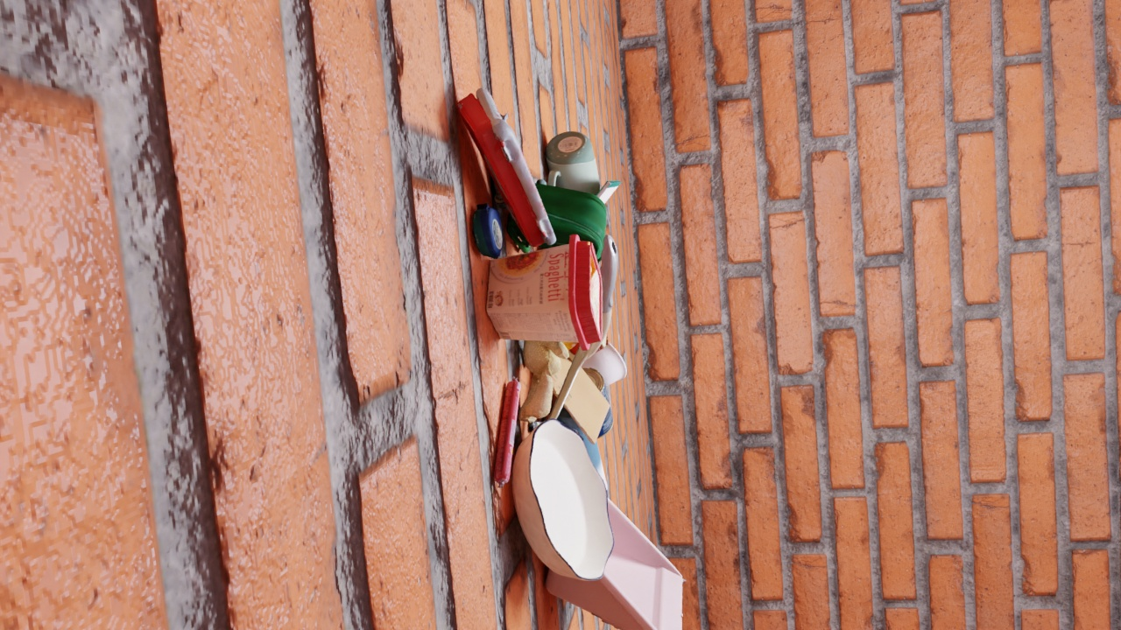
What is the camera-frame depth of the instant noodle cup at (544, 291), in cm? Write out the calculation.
Edges: (487, 292), (602, 292)
Actual size across the view ~ 13.7 cm
Size in pixels = 602 - 487 = 115 px
Focal length ~ 800 px
Distance from the camera = focal length * actual size / size in pixels = 800 * 13.7 / 115 = 95.3 cm
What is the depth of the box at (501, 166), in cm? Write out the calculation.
Edges: (471, 94), (549, 245)
Actual size across the view ~ 19.3 cm
Size in pixels = sqrt((549 - 471)**2 + (245 - 94)**2) = 170 px
Distance from the camera = focal length * actual size / size in pixels = 800 * 19.3 / 170 = 90.8 cm
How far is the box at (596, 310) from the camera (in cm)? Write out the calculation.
Edges: (599, 266), (569, 351)
Actual size across the view ~ 14.9 cm
Size in pixels = sqrt((599 - 569)**2 + (351 - 266)**2) = 90 px
Distance from the camera = focal length * actual size / size in pixels = 800 * 14.9 / 90 = 132.4 cm
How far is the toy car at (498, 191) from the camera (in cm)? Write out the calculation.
Edges: (496, 136), (501, 212)
Actual size across the view ~ 9.3 cm
Size in pixels = sqrt((501 - 496)**2 + (212 - 136)**2) = 76 px
Distance from the camera = focal length * actual size / size in pixels = 800 * 9.3 / 76 = 97.9 cm
